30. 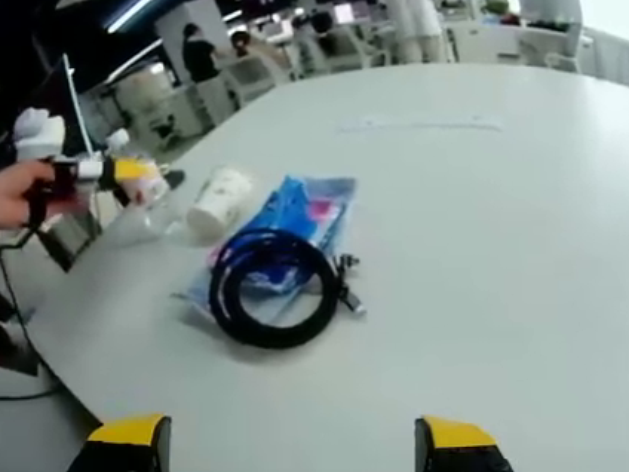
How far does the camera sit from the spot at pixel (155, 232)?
about 46.8 cm
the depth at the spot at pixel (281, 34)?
about 317.0 cm
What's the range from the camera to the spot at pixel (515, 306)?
about 20.8 cm
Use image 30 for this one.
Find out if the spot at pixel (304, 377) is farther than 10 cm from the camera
yes
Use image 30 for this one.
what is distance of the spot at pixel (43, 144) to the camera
about 26.2 cm
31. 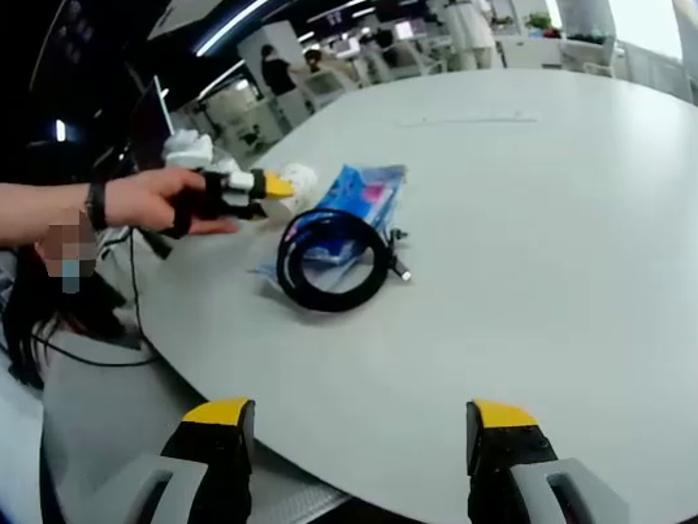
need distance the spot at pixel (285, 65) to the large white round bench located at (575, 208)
about 361.0 cm
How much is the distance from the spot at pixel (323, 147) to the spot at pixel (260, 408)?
about 56.8 cm
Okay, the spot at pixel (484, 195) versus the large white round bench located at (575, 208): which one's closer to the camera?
the large white round bench located at (575, 208)
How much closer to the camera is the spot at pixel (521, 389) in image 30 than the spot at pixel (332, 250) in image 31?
12.7 cm
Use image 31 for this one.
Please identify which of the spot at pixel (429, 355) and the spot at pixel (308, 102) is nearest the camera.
the spot at pixel (429, 355)
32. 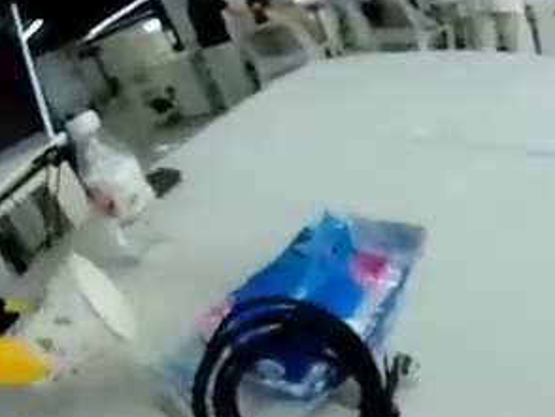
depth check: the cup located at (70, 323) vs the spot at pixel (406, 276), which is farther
the spot at pixel (406, 276)
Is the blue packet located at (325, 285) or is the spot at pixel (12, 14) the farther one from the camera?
the spot at pixel (12, 14)
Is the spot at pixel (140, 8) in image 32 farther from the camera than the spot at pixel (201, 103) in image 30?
yes
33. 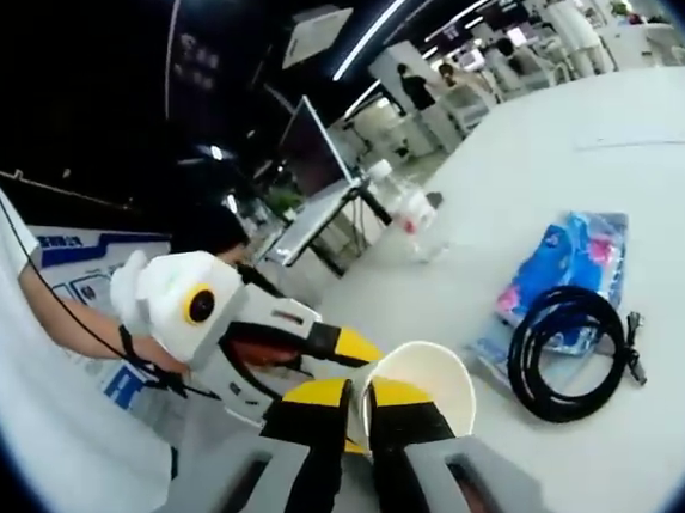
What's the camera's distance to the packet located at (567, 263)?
about 17.1 cm
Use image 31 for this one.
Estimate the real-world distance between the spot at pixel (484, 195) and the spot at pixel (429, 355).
about 20.0 cm
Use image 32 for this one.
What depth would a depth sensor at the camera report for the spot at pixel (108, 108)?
about 475.8 cm
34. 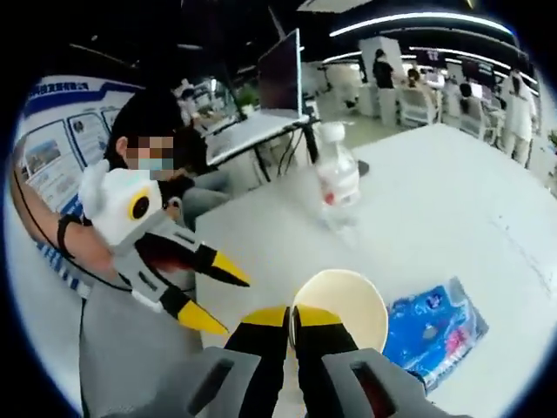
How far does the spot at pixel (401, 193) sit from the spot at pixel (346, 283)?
about 31.4 cm
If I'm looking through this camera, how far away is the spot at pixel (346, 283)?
about 11.9 cm
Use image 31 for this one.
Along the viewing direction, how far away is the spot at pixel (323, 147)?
about 61.1 cm
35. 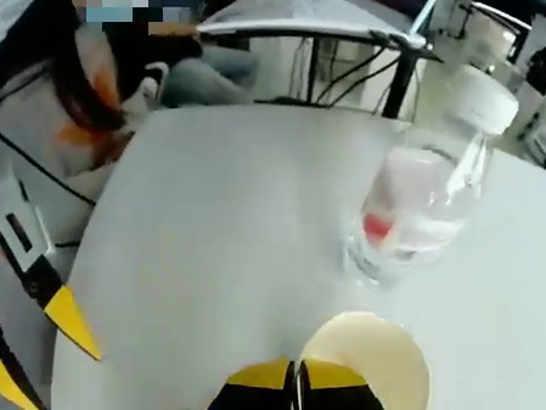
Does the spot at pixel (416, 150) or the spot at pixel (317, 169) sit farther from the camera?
the spot at pixel (317, 169)
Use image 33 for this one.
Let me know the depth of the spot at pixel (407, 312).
about 35.0 cm
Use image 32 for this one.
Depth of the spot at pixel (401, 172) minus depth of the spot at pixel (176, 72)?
about -360.3 cm
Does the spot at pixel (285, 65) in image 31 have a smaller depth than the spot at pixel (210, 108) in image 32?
yes
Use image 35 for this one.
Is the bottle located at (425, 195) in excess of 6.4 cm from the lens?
yes
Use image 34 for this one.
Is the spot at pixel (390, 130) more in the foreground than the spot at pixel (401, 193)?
no
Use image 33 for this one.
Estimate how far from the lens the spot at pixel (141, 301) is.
about 11.7 cm
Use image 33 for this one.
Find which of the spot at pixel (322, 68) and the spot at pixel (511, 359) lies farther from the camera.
the spot at pixel (322, 68)
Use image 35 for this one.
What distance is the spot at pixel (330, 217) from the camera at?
about 24.3 cm
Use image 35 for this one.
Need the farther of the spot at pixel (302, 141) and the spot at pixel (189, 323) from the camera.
the spot at pixel (302, 141)
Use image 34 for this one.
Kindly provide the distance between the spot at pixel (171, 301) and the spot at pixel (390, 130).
about 338.8 cm
